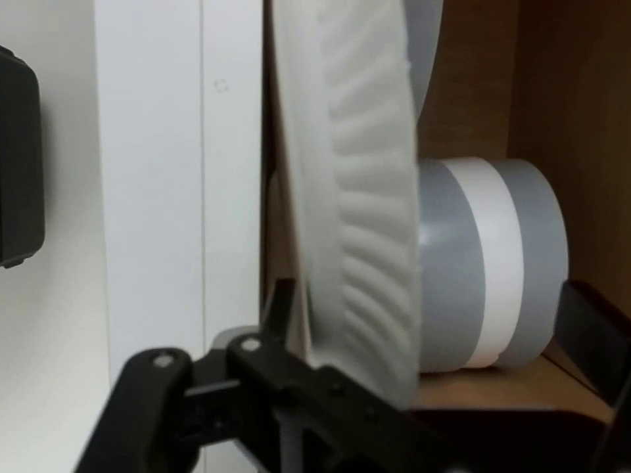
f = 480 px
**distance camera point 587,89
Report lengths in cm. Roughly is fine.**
38cm

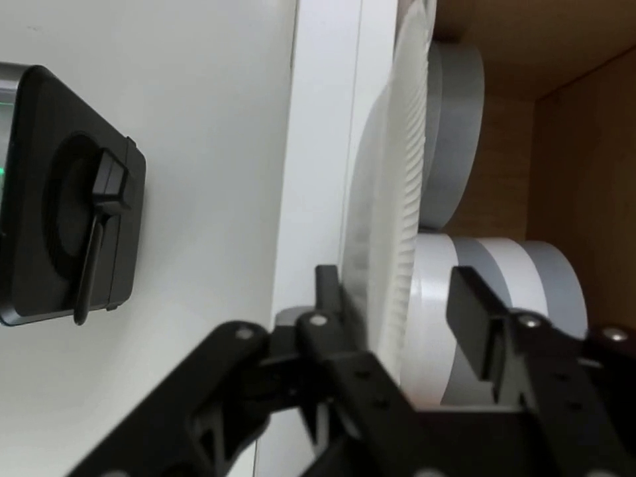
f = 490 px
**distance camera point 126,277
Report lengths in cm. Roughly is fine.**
50cm

